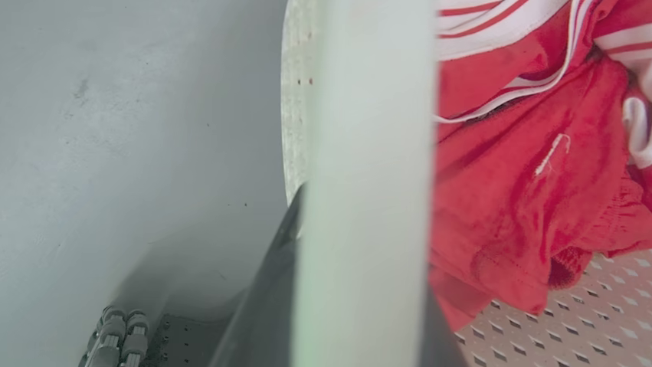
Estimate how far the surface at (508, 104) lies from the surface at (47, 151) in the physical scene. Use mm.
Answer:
approx. 320 mm
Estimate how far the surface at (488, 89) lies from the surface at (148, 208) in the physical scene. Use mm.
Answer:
approx. 268 mm
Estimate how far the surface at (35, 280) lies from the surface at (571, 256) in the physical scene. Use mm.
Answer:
approx. 399 mm
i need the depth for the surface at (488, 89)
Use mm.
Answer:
approx. 215 mm
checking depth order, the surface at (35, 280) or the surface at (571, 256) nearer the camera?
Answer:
the surface at (571, 256)
